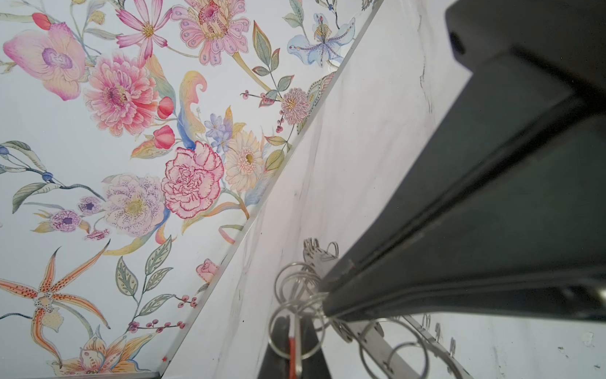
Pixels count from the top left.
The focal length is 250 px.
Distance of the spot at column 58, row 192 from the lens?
39.1 cm
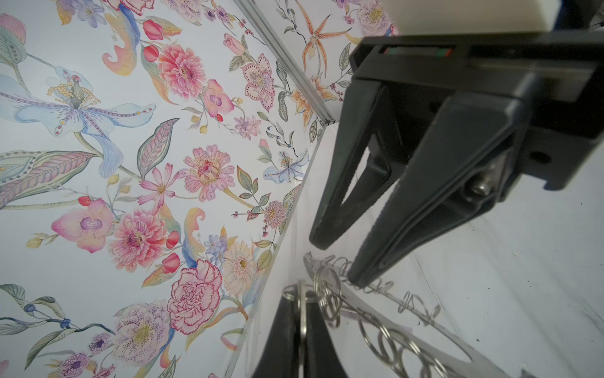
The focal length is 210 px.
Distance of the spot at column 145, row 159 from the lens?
49.8 cm
